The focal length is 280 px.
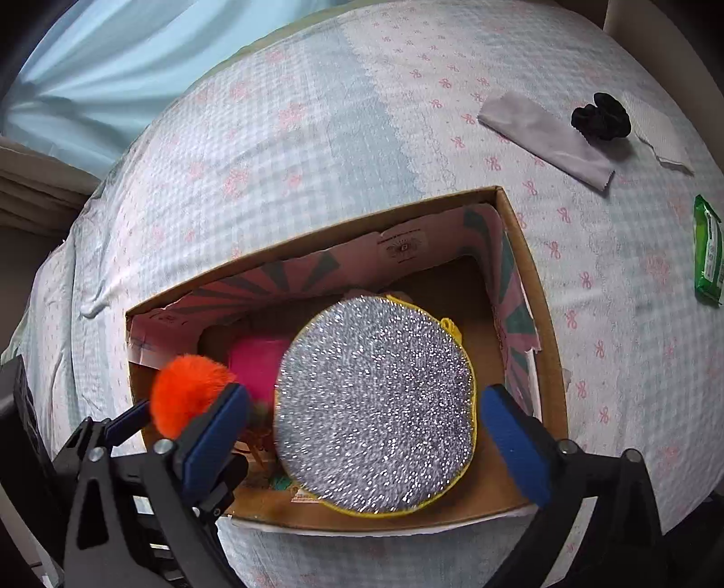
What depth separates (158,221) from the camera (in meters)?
0.339

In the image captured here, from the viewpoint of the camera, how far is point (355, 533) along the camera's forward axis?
0.122 m

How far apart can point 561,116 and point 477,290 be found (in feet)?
0.787

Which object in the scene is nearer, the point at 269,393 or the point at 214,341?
the point at 269,393

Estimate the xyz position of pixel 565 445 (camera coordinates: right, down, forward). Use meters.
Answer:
(0.067, 0.045, 0.066)

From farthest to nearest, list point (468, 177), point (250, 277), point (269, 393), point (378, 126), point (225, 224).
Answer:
point (225, 224)
point (378, 126)
point (468, 177)
point (269, 393)
point (250, 277)

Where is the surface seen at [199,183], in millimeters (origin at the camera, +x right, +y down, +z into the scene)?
(-233, -179, 316)

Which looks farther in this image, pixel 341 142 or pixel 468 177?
pixel 341 142

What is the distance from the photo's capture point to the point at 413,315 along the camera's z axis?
0.140m

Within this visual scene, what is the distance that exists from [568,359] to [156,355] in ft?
1.225

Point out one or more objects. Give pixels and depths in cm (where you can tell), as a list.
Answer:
- white tissue [656, 131]
- green packet [708, 249]
- blue curtain [113, 68]
- black scrunchie [600, 122]
- open cardboard box [530, 281]: 11.6 cm
- grey cloth [543, 136]: 19.9 cm

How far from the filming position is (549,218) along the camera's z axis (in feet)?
0.650

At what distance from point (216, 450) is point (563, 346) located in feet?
0.803

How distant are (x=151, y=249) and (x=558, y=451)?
1.649 feet

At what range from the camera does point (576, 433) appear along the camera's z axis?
0.563 feet

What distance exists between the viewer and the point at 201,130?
0.336 meters

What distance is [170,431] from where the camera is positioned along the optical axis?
13.5 cm

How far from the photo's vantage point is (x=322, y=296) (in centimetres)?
23.5
